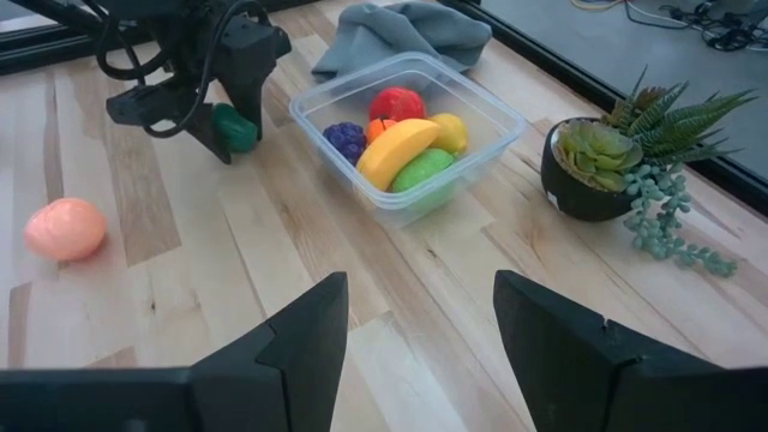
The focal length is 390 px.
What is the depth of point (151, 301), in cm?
31.4
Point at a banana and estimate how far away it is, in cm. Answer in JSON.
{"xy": [409, 137], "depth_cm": 33.2}
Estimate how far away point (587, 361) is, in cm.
6.4
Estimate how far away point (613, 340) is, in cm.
6.5
